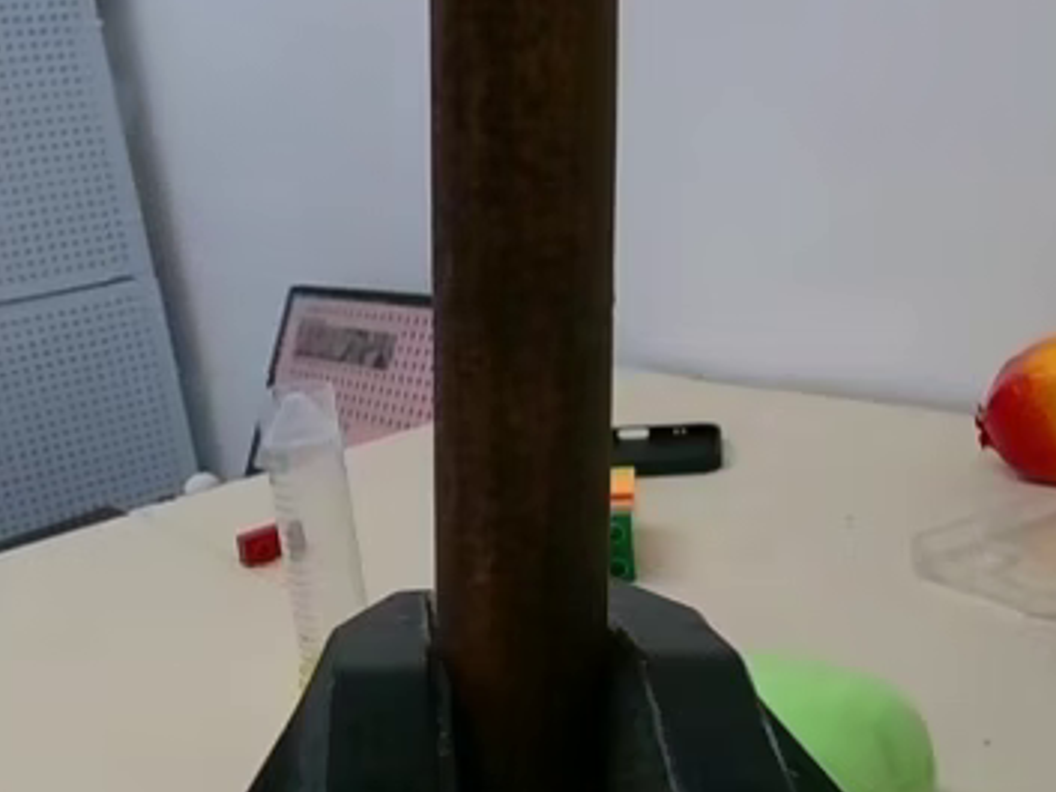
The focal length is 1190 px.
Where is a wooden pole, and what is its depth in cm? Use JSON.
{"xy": [522, 249], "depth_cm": 7.5}
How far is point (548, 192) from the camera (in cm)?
7.4
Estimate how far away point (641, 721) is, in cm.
7.5
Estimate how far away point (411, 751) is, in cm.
7.1
